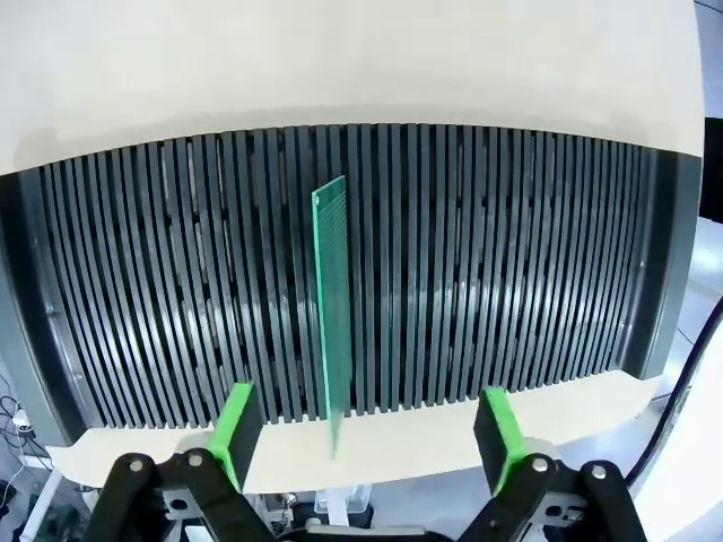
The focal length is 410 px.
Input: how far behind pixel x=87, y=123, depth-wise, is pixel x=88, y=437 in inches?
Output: about 3 inches
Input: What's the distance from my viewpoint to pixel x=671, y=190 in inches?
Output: about 9 inches
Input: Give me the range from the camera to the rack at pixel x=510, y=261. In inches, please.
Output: about 9 inches
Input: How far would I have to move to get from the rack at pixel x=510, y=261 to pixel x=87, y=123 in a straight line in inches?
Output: about 11 inches
